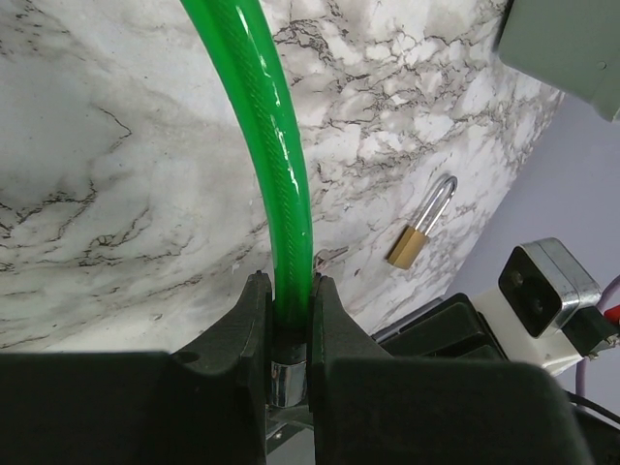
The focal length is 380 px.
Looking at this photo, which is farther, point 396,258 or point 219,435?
point 396,258

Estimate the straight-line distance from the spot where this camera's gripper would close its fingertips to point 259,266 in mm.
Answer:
103

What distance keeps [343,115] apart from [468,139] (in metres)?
0.227

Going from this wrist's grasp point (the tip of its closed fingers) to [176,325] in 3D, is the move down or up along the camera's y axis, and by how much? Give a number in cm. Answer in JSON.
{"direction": "down", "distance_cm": 3.3}

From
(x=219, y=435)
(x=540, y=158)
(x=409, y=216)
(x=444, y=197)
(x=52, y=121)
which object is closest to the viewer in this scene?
(x=219, y=435)

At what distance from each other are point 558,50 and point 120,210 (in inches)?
12.48

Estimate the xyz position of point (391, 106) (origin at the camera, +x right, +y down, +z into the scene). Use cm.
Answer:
(5.3, -8.9, 25.7)

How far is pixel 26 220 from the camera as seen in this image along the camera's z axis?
0.130m

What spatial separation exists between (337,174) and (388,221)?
4.89 inches

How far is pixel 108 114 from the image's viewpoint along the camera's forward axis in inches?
5.15

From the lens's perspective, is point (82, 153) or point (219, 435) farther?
point (82, 153)

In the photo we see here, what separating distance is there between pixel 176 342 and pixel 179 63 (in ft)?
0.523

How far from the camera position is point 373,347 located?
0.257 feet

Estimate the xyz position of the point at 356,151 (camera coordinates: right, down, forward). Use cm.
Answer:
(2.9, -5.8, 25.6)

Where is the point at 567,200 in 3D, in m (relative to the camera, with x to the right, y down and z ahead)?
(0.448, -0.066, 0.663)

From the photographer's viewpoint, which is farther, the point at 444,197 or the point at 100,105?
the point at 444,197

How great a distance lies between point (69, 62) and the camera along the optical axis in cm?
11.4

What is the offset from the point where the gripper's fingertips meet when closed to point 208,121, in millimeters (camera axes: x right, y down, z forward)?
(-38, -68, 12)

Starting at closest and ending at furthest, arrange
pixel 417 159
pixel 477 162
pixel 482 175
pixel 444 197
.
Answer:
1. pixel 417 159
2. pixel 444 197
3. pixel 477 162
4. pixel 482 175

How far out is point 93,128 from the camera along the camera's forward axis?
0.425 ft

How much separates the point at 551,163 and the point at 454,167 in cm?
37.9

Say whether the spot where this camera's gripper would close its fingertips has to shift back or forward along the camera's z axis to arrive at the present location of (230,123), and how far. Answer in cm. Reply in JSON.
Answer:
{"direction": "forward", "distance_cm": 2.1}

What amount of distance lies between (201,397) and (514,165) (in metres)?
0.685

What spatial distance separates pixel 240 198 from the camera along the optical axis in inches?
7.90

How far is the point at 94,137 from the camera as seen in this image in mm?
131

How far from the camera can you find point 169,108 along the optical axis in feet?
0.477

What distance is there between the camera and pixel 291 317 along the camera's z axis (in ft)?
0.369
